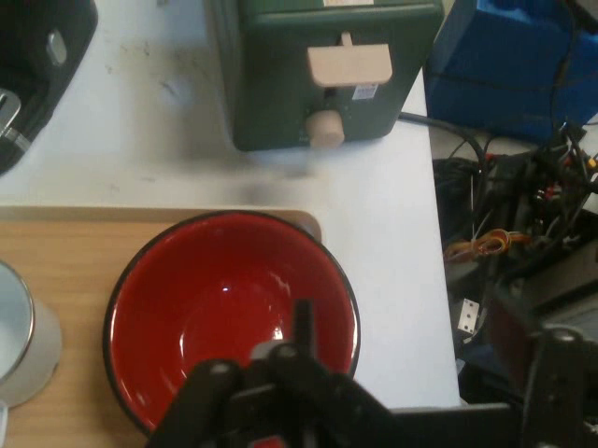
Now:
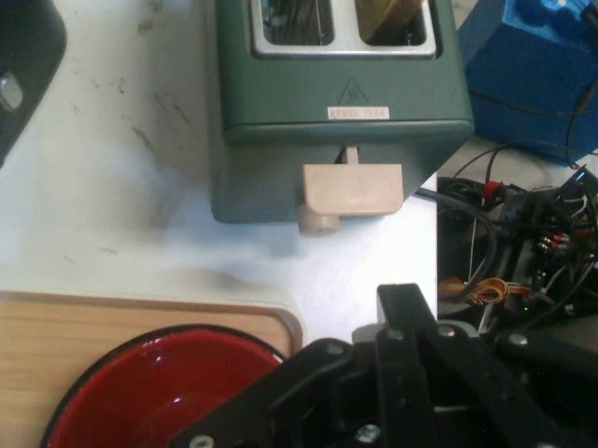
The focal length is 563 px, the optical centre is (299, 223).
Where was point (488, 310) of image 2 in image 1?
[493, 261]
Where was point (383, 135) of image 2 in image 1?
[370, 20]
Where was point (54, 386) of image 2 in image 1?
[110, 289]
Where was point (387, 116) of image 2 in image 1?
[372, 2]
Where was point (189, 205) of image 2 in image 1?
[212, 140]
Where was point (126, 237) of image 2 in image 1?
[161, 168]
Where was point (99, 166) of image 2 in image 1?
[133, 113]
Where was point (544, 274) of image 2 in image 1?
[541, 222]
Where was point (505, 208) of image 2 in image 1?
[499, 170]
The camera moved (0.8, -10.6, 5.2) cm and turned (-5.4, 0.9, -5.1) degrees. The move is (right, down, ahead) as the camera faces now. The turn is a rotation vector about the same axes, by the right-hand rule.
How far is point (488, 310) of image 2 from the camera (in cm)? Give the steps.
Same point in image 1: (493, 261)
Lens distortion: small
Without the rotation = (493, 261) rotated by (5.4, -0.9, 5.1) degrees = (481, 224)
Disparity in y = 224 - 310 = -86 px
Pixels from centre = 224 - 223 = 1 px
Depth = (focal length * move down - pixels from centre * move ahead) / disparity = (563 * (-10.6) - 1 * 5.2) / (-86) = (-5967.8 - 5.2) / (-86) = -5973 / (-86) = 69.5 cm
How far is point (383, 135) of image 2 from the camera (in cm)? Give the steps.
Same point in image 1: (370, 20)
Lens distortion: small
Without the rotation = (370, 20) rotated by (5.4, -0.9, 5.1) degrees = (384, -35)
Disparity in y = -35 - 135 = -170 px
Pixels from centre = -35 - 223 = -258 px
Depth = (focal length * move down - pixels from centre * move ahead) / disparity = (563 * (-10.6) - (-258) * 5.2) / (-170) = (-5967.8 - (-1341.6)) / (-170) = -4626.2 / (-170) = 27.2 cm
